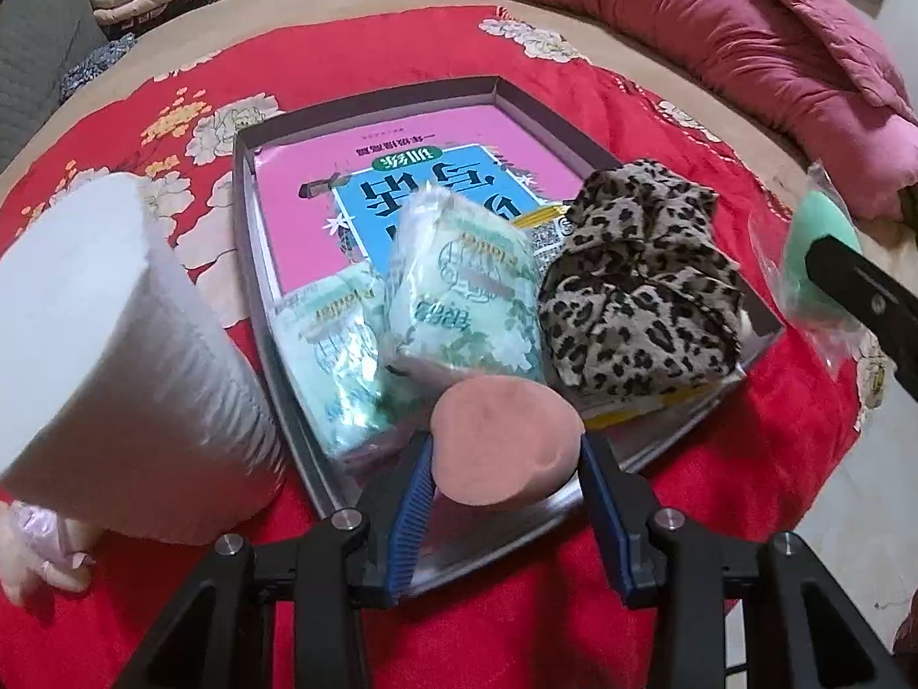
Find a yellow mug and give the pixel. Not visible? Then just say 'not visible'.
not visible
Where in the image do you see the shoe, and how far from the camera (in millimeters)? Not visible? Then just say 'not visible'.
not visible
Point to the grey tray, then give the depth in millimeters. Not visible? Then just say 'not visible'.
<288, 391>, 138 mm
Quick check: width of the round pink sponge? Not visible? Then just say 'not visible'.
About 42 mm
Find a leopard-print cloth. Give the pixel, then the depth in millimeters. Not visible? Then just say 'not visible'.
<641, 284>, 132 mm
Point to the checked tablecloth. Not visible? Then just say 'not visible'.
not visible
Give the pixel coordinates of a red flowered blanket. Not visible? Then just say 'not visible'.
<727, 476>
